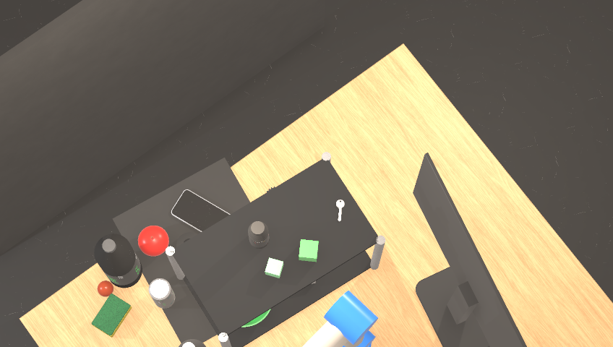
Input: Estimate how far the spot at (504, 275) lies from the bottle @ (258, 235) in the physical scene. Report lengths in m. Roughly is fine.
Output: 0.7 m
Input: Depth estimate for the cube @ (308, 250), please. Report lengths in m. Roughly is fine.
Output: 3.3 m
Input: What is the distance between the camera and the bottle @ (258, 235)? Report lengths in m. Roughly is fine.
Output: 3.2 m
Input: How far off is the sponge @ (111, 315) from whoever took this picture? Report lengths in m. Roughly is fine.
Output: 3.6 m
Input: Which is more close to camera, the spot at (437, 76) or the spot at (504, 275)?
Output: the spot at (504, 275)
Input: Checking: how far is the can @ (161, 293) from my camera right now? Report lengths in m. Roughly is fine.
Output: 3.5 m
